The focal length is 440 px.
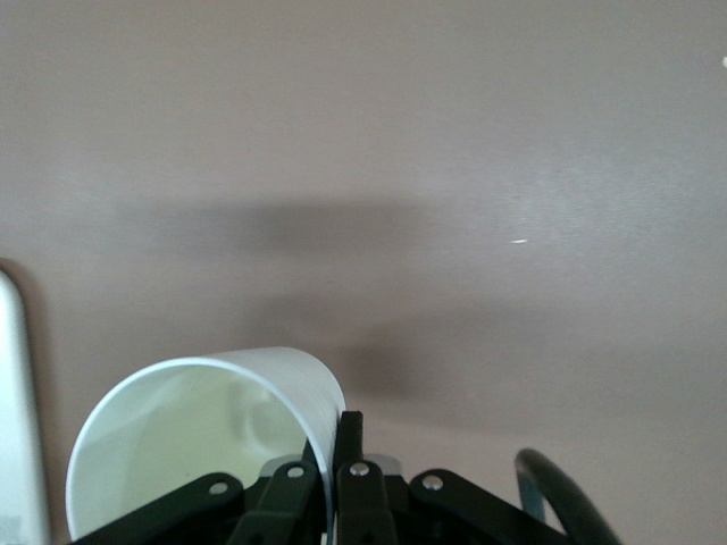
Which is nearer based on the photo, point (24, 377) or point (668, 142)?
point (668, 142)

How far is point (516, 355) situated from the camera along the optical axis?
23.5 centimetres

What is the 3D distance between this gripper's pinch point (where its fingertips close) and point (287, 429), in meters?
0.045

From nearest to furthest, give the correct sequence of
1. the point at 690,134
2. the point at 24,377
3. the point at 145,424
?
1. the point at 145,424
2. the point at 690,134
3. the point at 24,377

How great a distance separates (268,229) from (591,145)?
175 millimetres

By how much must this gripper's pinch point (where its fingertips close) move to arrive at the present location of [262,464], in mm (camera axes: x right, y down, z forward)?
(-35, 25, 32)

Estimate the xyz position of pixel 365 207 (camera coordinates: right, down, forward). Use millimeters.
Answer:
(-1, -36, 239)

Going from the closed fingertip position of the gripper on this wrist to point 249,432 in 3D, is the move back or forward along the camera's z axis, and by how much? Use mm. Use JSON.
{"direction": "forward", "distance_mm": 33}

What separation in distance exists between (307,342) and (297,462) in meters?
0.132

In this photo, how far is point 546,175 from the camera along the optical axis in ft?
0.733

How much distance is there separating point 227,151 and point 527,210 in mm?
166

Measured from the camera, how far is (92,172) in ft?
0.853

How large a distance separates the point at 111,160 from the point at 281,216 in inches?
4.29

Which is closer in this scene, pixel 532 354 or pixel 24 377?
pixel 532 354

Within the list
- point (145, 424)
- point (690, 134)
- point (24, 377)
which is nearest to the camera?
point (145, 424)

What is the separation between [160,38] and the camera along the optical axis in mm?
246

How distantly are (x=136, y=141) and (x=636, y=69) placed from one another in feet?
0.884

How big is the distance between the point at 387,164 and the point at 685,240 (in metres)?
0.154

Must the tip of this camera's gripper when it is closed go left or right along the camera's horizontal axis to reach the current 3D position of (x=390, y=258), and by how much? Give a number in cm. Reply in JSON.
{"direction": "right", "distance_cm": 2.4}

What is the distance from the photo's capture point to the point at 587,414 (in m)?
0.232

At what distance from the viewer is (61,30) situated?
0.254 meters

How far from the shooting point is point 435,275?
0.237 metres

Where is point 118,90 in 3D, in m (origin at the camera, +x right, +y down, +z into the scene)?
(-0.143, -0.107, 0.252)

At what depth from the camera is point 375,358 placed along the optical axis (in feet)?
0.809

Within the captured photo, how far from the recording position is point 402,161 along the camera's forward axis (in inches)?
9.18

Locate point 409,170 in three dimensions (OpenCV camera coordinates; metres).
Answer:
(0.023, -0.055, 0.233)

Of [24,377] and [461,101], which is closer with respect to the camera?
[461,101]
